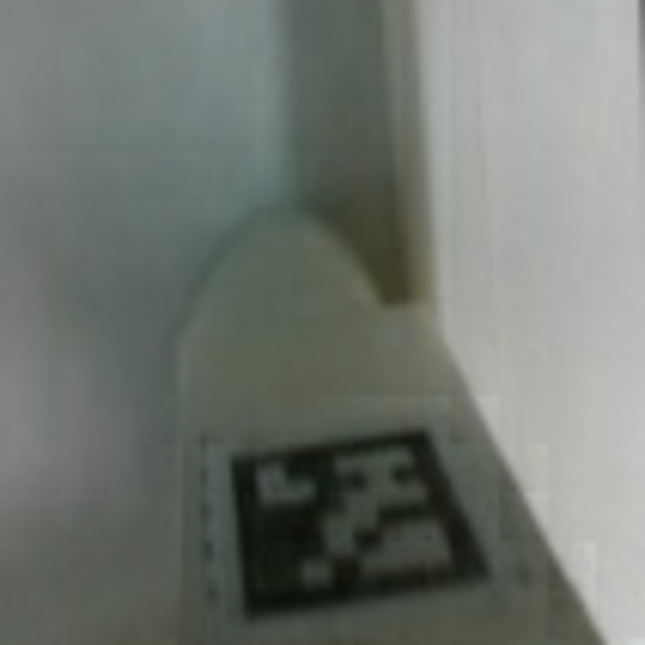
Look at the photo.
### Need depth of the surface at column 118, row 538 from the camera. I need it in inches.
5.8 inches from the camera.

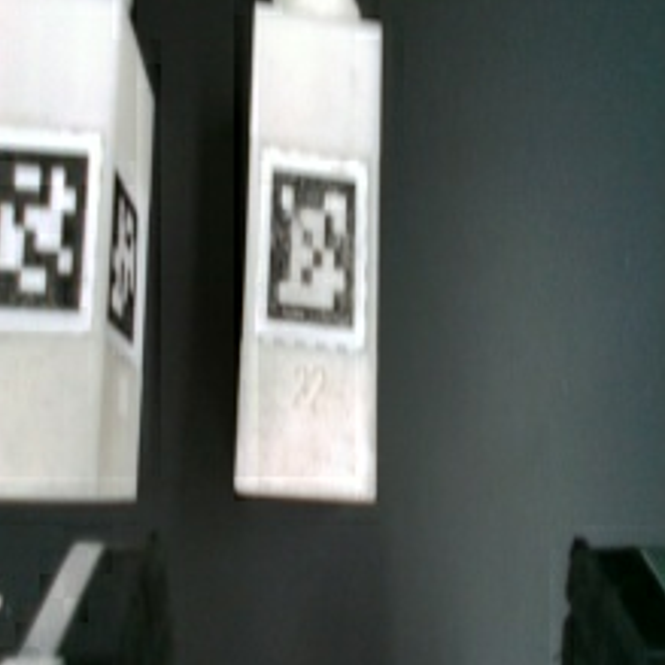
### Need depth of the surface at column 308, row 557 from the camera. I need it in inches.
5.2 inches from the camera.

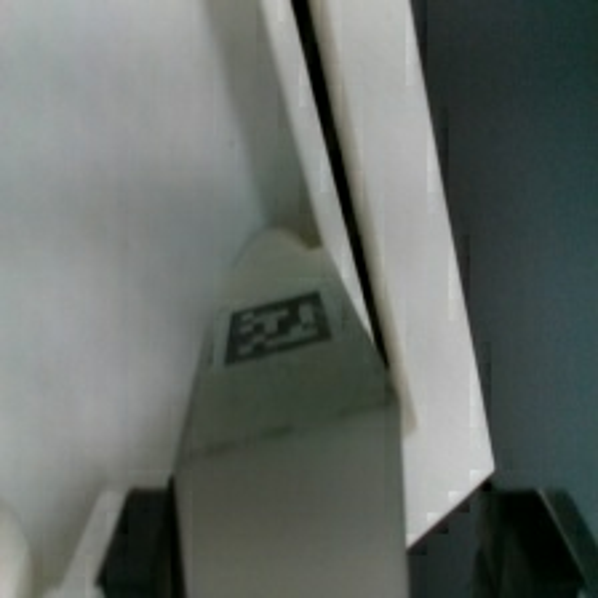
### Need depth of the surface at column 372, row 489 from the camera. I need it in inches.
2.4 inches from the camera.

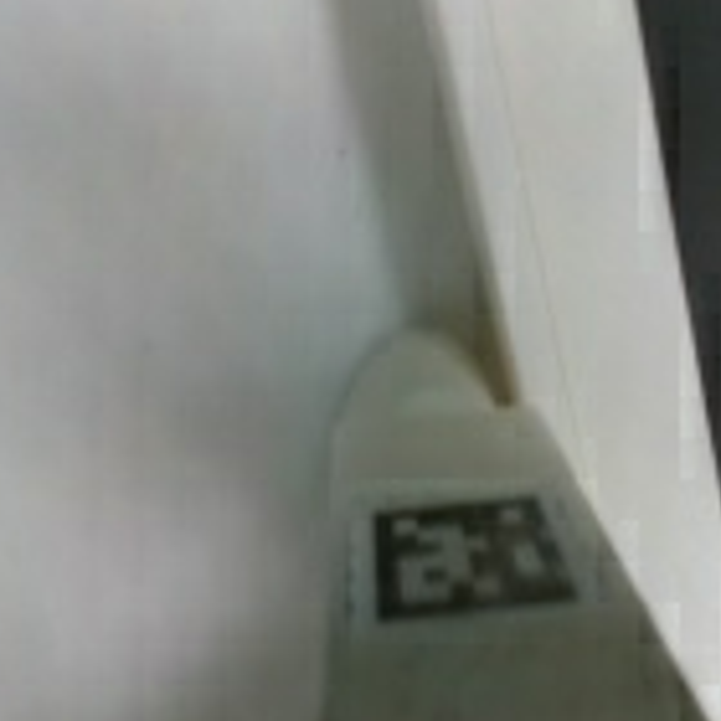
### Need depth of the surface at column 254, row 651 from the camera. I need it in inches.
6.2 inches from the camera.

